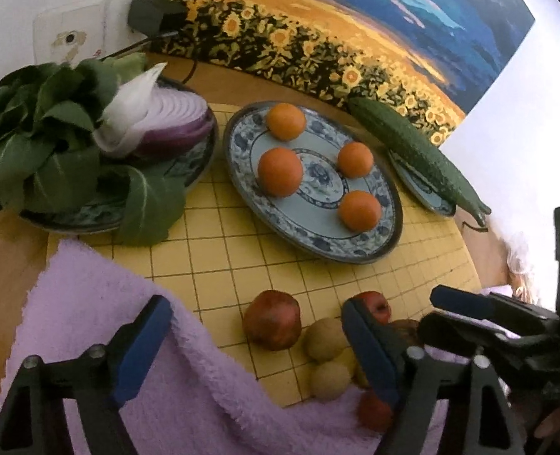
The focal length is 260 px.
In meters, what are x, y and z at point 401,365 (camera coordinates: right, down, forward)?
(0.040, 0.044, 0.067)

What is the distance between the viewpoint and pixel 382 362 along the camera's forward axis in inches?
2.85

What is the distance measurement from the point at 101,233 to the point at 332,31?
1.096 ft

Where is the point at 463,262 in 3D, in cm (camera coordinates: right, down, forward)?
(25.7, 4.7, 28.4)

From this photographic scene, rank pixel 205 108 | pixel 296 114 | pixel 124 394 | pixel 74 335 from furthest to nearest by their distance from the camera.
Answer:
pixel 296 114 → pixel 205 108 → pixel 74 335 → pixel 124 394

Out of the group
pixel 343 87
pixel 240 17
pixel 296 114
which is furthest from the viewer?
pixel 343 87

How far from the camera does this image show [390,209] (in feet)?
0.77

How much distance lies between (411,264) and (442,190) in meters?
0.15

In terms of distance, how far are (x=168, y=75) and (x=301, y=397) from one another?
0.34 m

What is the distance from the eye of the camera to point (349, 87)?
12.53 inches

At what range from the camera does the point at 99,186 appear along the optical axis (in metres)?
0.13

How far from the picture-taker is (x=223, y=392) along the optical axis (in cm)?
9.7

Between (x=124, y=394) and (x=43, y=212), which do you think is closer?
(x=124, y=394)

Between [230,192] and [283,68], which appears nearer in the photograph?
[230,192]

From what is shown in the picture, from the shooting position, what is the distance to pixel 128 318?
0.10 meters

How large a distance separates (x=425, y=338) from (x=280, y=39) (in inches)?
13.52

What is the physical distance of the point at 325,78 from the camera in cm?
30.8

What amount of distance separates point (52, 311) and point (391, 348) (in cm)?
15.6

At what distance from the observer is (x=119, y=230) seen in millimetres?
116

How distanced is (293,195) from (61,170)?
15.9 centimetres

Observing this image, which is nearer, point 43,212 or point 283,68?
point 43,212

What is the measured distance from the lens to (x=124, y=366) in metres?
0.06

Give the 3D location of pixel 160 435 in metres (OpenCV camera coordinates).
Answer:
(-0.054, 0.100, 0.081)
